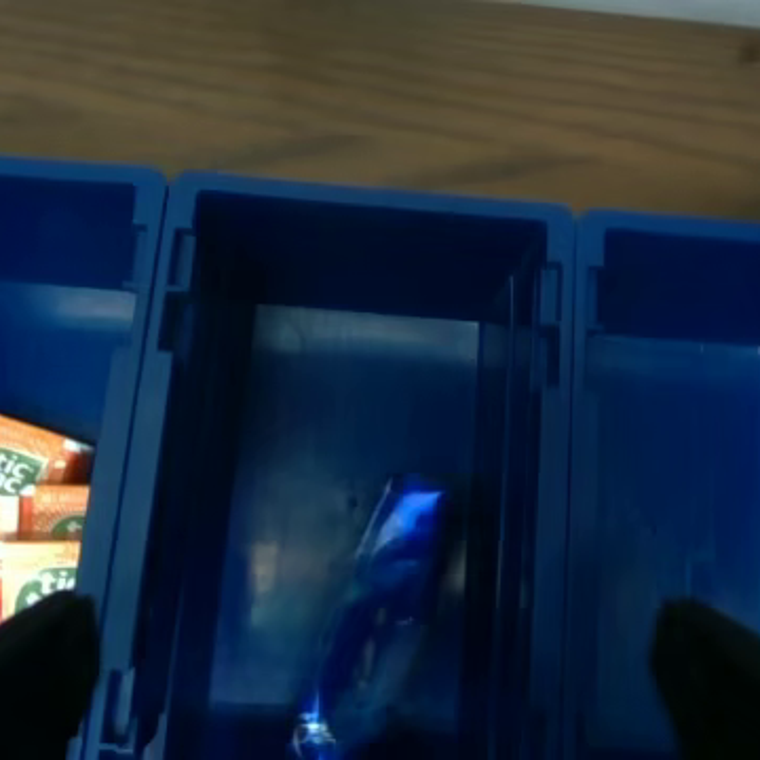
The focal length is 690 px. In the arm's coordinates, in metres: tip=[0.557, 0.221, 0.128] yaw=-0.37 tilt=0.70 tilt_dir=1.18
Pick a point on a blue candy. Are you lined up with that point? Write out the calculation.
Blue candy: at (383, 581)
Going straight down, the gripper lands at: (376, 562)
Error right in the picture: about 0.002 m
Error up in the picture: about -0.006 m
Picture right, in the arm's axes = (cos(yaw), sin(yaw)) = (cos(-0.37), sin(-0.37)) = (0.932, -0.362)
Picture up, in the arm's axes = (-sin(yaw), cos(yaw)) = (0.362, 0.932)
Move = error right * picture right + error up * picture up = 0.002 * (0.932, -0.362) + (-0.006) * (0.362, 0.932) = (0.000, -0.006) m
Goal = tip + move = (0.557, 0.221) + (0.000, -0.006) = (0.557, 0.215) m
Length of the move = sqrt(0.000^2 + (-0.006)^2) = 0.006 m
Lined up (within 0.02 m)? 0.006 < 0.02, so yes
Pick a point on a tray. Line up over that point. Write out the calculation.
Tray: at (165, 235)
Going straight down, the gripper lands at: (376, 562)
Error right in the picture: about -0.053 m
Error up in the picture: about 0.077 m
Picture right, in the arm's axes = (cos(yaw), sin(yaw)) = (cos(-0.37), sin(-0.37)) = (0.932, -0.362)
Picture up, in the arm's axes = (-sin(yaw), cos(yaw)) = (0.362, 0.932)
Move = error right * picture right + error up * picture up = -0.053 * (0.932, -0.362) + 0.077 * (0.362, 0.932) = (-0.022, 0.091) m
Goal = tip + move = (0.557, 0.221) + (-0.022, 0.091) = (0.535, 0.312) m
Length of the move = sqrt((-0.022)^2 + 0.091^2) = 0.094 m
Lined up before the move (within 0.02 m)? 0.094 >= 0.02, so no
